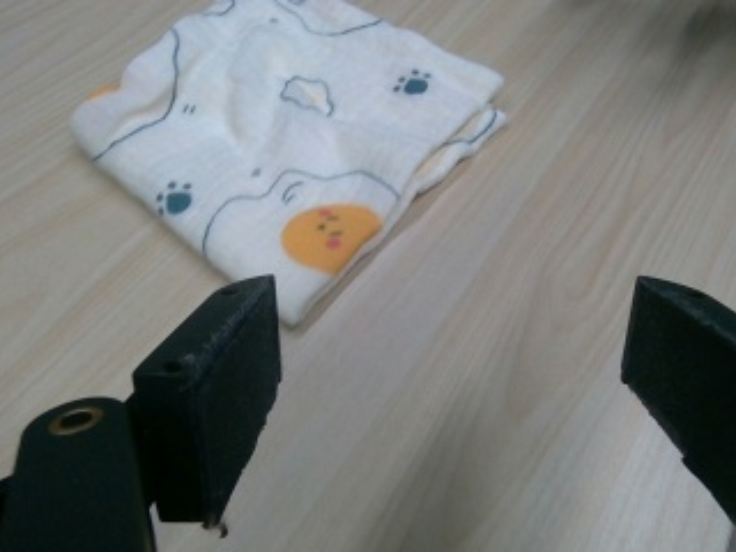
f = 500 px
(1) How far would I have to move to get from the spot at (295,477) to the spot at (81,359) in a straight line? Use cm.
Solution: They're about 8.9 cm apart.
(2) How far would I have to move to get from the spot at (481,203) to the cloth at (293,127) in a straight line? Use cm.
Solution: They're about 8.9 cm apart.
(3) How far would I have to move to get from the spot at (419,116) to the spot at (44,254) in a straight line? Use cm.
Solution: They're about 16.5 cm apart.
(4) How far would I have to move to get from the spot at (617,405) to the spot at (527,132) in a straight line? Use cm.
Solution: They're about 13.3 cm apart.
